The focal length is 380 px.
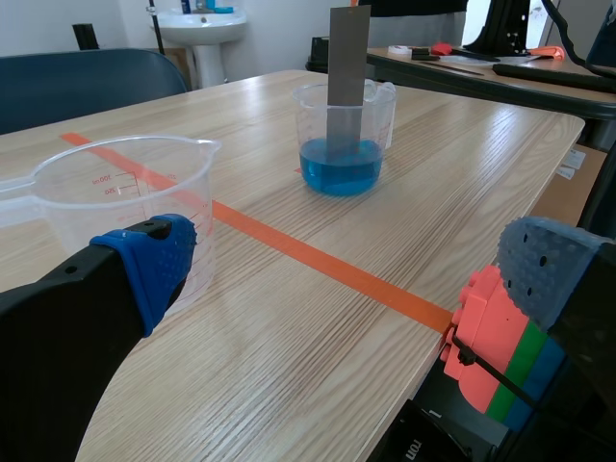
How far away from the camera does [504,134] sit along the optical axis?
1.698ft

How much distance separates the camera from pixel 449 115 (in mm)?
592

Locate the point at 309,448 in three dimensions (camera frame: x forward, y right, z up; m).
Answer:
(0.164, -0.001, -0.092)

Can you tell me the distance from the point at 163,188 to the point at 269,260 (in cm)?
8.7

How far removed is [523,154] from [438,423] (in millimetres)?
322

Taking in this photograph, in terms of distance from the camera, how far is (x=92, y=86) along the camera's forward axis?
61.5 centimetres

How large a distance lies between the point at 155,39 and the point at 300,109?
1912mm

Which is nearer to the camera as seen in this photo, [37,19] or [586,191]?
[586,191]

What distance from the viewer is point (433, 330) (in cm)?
22.0

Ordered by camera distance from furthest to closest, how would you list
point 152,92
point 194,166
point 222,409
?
point 152,92, point 194,166, point 222,409

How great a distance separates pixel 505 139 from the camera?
49.9 centimetres

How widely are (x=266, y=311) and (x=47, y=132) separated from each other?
47.2 centimetres

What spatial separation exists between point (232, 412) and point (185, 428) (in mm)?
22

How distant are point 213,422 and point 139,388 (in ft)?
0.145

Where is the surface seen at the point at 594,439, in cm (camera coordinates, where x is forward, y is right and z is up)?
(16.6, 12.5, -8.9)

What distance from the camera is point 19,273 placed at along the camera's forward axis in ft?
0.854

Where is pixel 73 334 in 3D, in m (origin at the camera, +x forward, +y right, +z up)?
(0.067, -0.043, -0.017)

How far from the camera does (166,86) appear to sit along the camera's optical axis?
685 mm

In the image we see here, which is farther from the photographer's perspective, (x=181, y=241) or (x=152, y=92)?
(x=152, y=92)

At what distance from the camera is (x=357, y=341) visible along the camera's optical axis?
0.213m

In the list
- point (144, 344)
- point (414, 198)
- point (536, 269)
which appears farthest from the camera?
point (414, 198)

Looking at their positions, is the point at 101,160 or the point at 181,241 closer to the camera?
the point at 181,241

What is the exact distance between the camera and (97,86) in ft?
2.031
